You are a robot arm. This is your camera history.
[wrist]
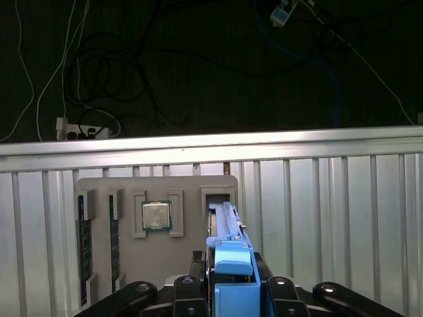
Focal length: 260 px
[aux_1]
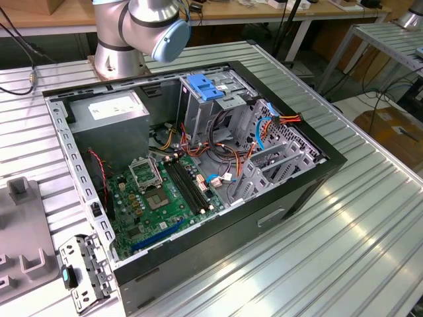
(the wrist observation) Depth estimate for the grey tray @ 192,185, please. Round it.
34 cm
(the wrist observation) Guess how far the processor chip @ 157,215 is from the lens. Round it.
32 cm
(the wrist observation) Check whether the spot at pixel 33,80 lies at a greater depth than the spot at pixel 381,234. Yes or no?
yes
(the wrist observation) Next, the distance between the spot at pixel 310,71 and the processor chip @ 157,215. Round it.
112 cm
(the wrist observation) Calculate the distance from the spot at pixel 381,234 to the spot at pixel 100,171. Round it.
39 cm
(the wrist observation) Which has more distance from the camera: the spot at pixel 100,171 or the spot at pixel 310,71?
the spot at pixel 310,71
